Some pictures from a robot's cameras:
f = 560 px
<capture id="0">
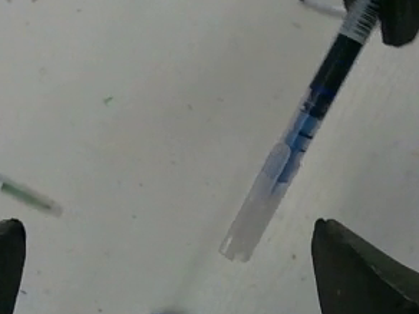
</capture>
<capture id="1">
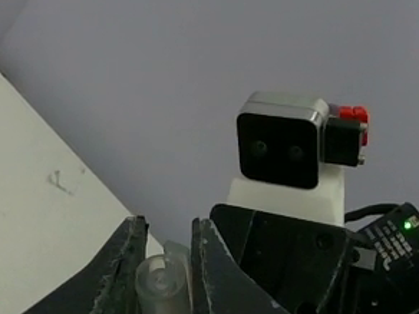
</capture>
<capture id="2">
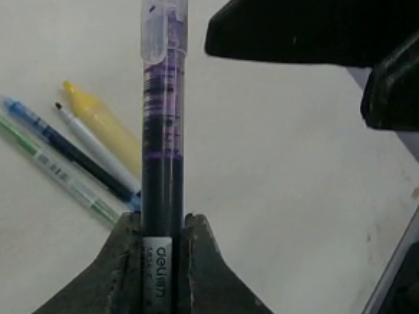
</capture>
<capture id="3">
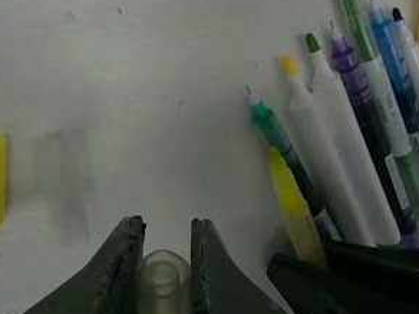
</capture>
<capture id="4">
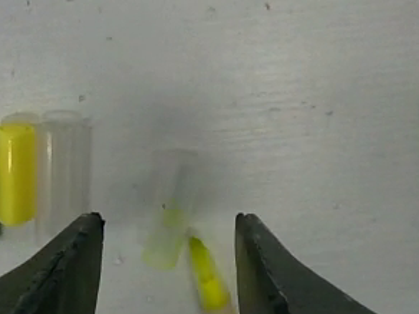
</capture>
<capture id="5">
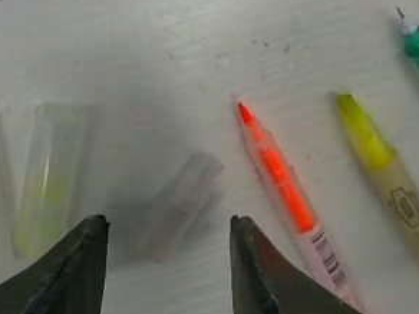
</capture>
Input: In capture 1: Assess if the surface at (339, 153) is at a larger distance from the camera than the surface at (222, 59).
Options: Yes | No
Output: No
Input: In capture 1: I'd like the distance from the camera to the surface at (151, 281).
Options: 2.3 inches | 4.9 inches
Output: 4.9 inches
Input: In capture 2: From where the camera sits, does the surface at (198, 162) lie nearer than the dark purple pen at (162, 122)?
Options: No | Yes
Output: No
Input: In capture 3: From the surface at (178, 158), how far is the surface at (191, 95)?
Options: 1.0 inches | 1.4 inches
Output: 1.0 inches
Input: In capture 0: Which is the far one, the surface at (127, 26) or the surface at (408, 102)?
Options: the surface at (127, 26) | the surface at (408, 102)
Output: the surface at (127, 26)
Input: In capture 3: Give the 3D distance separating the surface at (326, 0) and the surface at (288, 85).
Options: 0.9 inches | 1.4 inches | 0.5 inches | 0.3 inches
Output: 1.4 inches
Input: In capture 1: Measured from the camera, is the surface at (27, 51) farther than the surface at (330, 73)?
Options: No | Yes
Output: Yes
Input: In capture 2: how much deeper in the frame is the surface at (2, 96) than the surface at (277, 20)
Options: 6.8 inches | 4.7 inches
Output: 6.8 inches
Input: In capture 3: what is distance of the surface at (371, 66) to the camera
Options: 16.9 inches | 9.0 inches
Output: 9.0 inches
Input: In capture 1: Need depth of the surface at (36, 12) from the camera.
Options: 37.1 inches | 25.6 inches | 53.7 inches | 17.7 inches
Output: 37.1 inches
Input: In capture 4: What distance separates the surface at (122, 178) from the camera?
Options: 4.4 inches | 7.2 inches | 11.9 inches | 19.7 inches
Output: 7.2 inches
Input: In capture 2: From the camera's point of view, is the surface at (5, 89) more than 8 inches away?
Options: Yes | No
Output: Yes
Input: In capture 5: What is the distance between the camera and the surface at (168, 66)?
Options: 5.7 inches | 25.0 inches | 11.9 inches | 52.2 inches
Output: 5.7 inches
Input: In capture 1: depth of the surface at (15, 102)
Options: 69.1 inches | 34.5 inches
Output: 34.5 inches
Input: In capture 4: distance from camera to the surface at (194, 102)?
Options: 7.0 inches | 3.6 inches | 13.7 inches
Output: 7.0 inches
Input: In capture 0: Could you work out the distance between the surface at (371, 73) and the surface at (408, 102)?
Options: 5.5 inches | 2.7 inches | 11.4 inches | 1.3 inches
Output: 1.3 inches
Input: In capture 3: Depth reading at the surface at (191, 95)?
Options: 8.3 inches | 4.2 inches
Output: 8.3 inches
